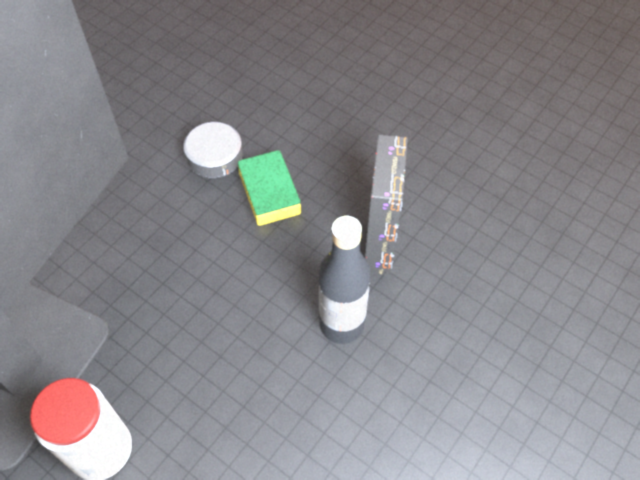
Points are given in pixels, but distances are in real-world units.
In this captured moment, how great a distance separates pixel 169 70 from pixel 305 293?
0.479 metres

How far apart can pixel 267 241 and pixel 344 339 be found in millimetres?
190

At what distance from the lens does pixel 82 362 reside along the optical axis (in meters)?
0.923

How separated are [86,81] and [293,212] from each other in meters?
0.343

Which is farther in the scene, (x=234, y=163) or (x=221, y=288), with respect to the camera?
(x=234, y=163)

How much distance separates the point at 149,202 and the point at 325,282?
0.363m

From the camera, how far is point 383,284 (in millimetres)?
992

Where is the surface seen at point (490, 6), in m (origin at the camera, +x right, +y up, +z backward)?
(0.303, 0.415, -1.289)

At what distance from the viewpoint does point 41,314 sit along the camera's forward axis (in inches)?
37.74

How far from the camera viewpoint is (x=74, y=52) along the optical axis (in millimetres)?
793

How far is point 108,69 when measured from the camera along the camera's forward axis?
1.210 metres

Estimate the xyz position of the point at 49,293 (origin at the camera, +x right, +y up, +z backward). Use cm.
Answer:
(-36.4, -7.2, -97.5)

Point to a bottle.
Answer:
(343, 284)

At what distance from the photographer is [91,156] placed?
0.898 m

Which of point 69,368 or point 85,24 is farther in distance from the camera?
point 85,24

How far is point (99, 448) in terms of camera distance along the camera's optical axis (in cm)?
78.0

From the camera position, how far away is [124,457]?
0.851 m

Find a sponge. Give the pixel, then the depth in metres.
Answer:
(269, 187), 1.042 metres
